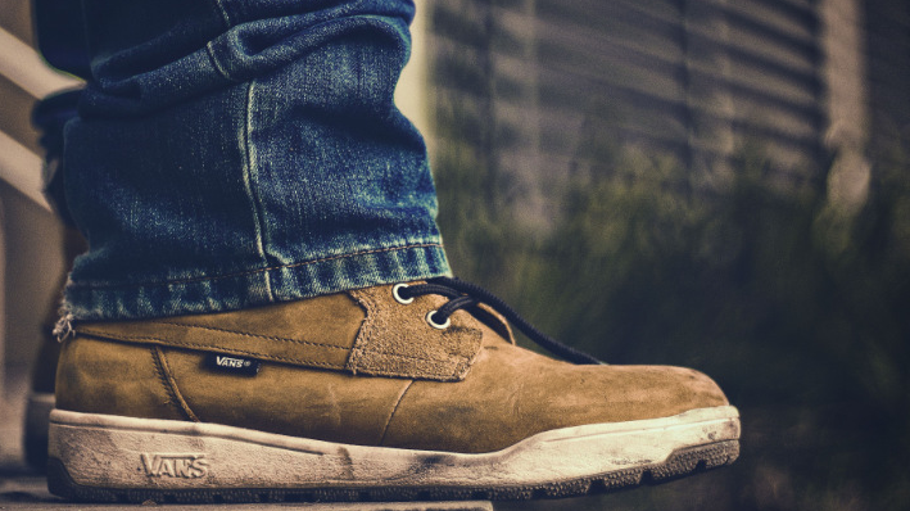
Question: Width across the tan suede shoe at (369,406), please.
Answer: 9.0 cm, roughly.

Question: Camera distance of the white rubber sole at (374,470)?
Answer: 41.5 cm from the camera.

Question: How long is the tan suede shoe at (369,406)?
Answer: My estimate is 29.6 cm.

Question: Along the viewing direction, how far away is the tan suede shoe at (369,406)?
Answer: About 41.6 cm.

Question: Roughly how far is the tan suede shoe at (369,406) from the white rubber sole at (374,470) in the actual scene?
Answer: Around 2.8 cm.

